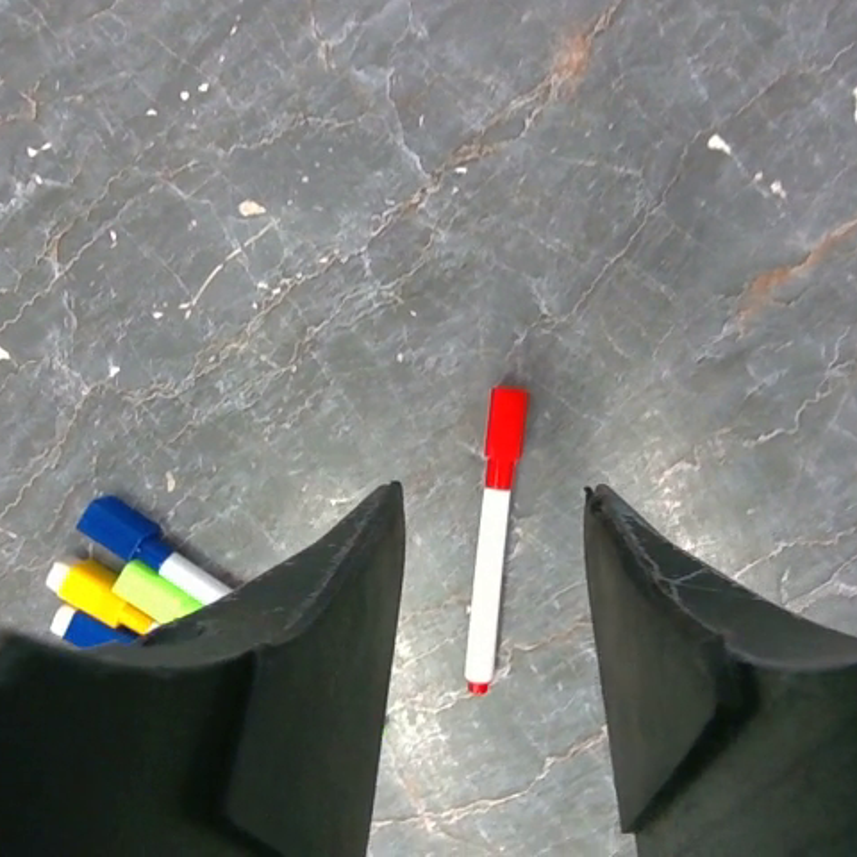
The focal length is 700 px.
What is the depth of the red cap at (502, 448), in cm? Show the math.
Physical size ≈ 3.4 cm
Edges: (497, 489), (511, 388)
Size in pixels = √((511 − 497)² + (489 − 388)²) = 102 px
Distance = focal length × physical size / size in pixels = 700 × 3.4 / 102 = 23.3 cm
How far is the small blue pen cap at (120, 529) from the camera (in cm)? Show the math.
Physical size ≈ 2.3 cm
Edges: (88, 507), (141, 544)
Size in pixels = √((141 − 88)² + (544 − 507)²) = 65 px
Distance = focal length × physical size / size in pixels = 700 × 2.3 / 65 = 24.8 cm
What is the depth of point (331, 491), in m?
0.246
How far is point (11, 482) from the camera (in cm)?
25.6
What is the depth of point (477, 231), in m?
0.237
